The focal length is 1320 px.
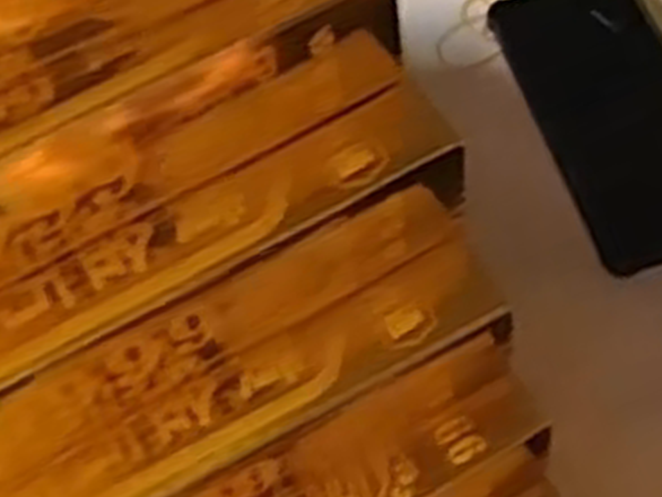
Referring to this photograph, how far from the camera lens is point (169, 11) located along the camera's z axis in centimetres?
31.6

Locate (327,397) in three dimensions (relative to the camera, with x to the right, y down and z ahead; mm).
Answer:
(-1, 41, 367)

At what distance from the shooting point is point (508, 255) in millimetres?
582

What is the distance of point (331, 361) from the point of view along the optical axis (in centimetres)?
36.8

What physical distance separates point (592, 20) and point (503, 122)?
7.6 centimetres

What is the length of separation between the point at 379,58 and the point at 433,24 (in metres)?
0.321

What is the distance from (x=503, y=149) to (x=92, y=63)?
0.324 m

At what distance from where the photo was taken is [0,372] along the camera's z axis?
329mm

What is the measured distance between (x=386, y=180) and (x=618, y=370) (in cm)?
24.2

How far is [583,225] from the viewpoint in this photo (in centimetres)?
58.4

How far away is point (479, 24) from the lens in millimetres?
658

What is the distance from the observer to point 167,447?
360 millimetres

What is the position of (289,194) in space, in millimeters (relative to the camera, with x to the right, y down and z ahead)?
(-10, -14, 344)

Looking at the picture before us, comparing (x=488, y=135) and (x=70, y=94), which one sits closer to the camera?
(x=70, y=94)

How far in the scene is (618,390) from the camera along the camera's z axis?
1.802 feet

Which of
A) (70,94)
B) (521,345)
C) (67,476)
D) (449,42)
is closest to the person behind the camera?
(70,94)

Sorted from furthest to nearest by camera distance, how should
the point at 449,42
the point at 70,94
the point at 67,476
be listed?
the point at 449,42 > the point at 67,476 > the point at 70,94

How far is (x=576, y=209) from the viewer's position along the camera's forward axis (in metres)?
0.587

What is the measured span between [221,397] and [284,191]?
0.200 feet

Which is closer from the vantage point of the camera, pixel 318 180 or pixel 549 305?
pixel 318 180

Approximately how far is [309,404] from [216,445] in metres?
0.027

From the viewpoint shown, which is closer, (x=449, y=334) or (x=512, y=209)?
(x=449, y=334)

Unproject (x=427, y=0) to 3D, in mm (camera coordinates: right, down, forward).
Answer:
(50, -127, 673)
